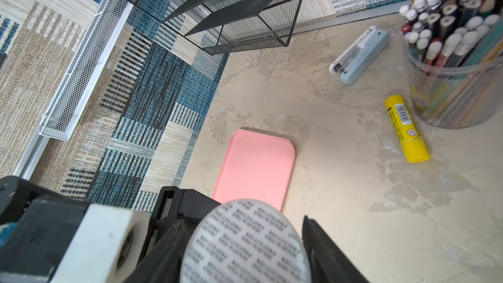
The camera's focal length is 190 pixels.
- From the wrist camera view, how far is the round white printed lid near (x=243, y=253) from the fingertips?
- 27mm
